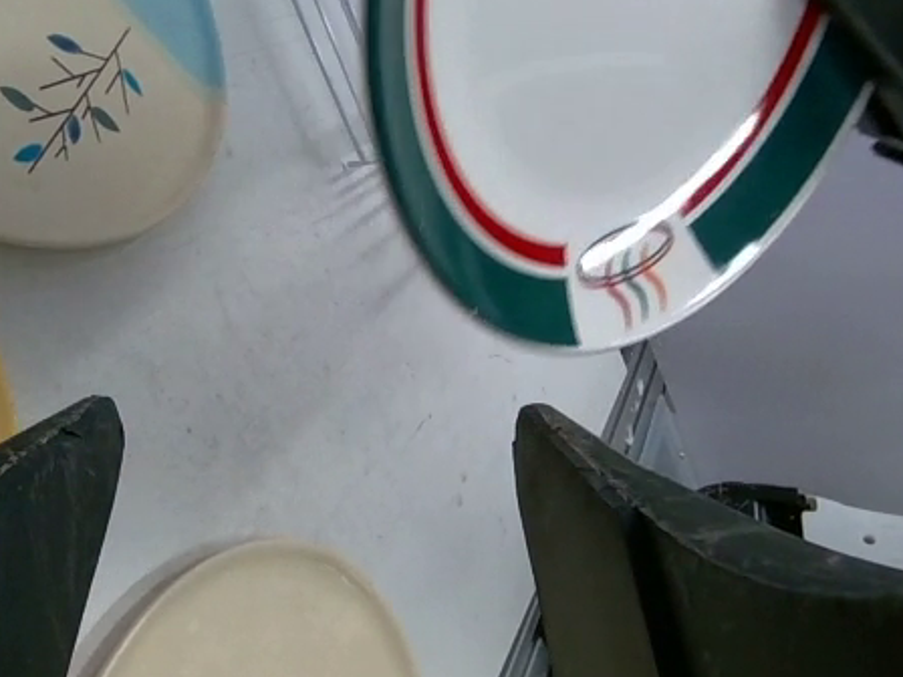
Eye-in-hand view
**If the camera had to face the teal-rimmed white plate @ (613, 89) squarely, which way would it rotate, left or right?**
right

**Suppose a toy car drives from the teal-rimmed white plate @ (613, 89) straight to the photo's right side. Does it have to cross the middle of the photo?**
no

